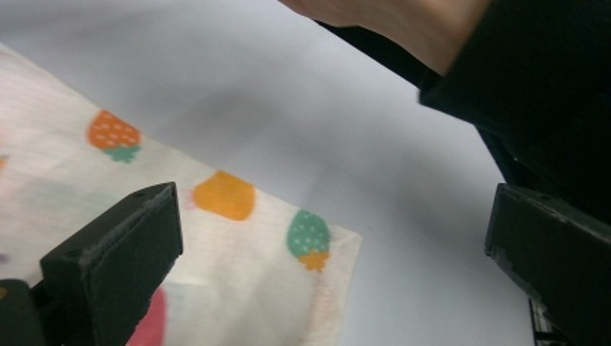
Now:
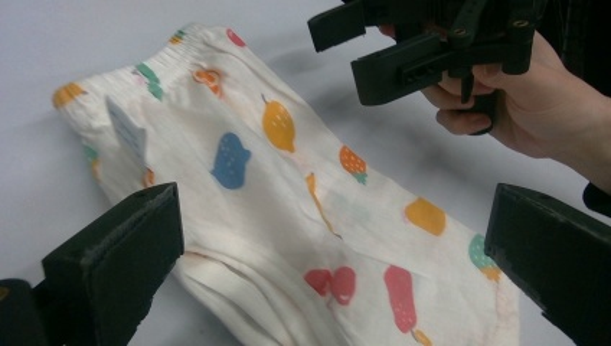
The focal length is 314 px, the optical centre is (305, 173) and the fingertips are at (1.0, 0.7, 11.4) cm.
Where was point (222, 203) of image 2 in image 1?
out of view
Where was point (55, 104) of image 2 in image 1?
out of view
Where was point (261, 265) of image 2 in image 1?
out of view
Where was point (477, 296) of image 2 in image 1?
[283, 298]
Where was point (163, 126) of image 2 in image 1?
out of view
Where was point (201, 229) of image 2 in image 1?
out of view
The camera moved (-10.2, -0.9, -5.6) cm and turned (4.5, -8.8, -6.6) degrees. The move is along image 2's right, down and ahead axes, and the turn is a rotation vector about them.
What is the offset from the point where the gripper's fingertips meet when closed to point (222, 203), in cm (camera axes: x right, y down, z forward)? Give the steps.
Match in image 1: out of view, so can't triangulate
Estimated depth ≈ 15.1 cm
Right of the camera = (x - centre x) × depth / focal length = (222 - 305) × 15.1 / 314 = -4.0 cm
Down from the camera = (y - centre y) × depth / focal length = (203 - 173) × 15.1 / 314 = 1.4 cm
Offset = (right, down, depth) - fingertips = (-4.0, 1.4, 15.1) - (1.0, 0.7, 11.4) = (-5.0, 0.7, 3.7) cm
Between the fingers? no
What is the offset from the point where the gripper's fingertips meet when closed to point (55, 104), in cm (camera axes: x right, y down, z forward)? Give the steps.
Match in image 1: out of view, so can't triangulate
Estimated depth ≈ 13.9 cm
Right of the camera = (x - centre x) × depth / focal length = (55 - 305) × 13.9 / 314 = -11.1 cm
Down from the camera = (y - centre y) × depth / focal length = (104 - 173) × 13.9 / 314 = -3.1 cm
Offset = (right, down, depth) - fingertips = (-11.1, -3.1, 13.9) - (1.0, 0.7, 11.4) = (-12.1, -3.8, 2.5) cm
Between the fingers? no
